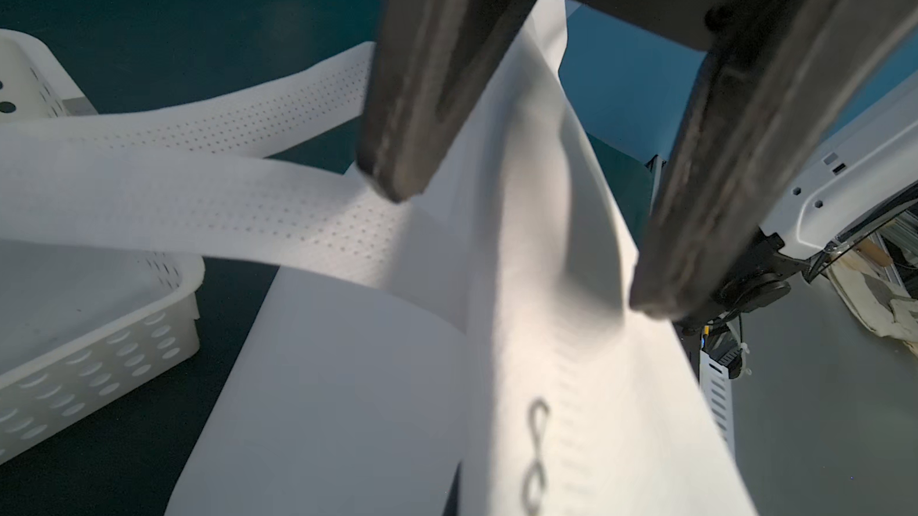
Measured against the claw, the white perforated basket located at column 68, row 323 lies left.
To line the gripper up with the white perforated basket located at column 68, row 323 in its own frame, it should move 10.0in to the left and 2.3in down.
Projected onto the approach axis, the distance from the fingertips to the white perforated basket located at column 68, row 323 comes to 4.7in.
